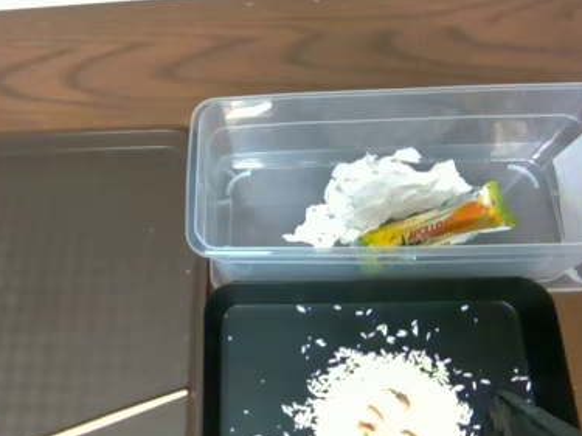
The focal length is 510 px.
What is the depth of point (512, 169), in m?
0.45
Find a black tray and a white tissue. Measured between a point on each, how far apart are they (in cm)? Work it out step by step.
Black tray: pixel (258, 370), depth ≈ 42.2 cm
White tissue: pixel (379, 191), depth ≈ 43.8 cm
Difference across the image ≈ 18.5 cm
Depth difference = 43.8 − 42.2 = 1.6 cm
Total distance = √(difference across the image² + depth difference²) = √(18.5² + 1.6²) = 18.6 cm
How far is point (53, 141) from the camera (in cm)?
52.0
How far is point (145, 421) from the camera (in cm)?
41.7
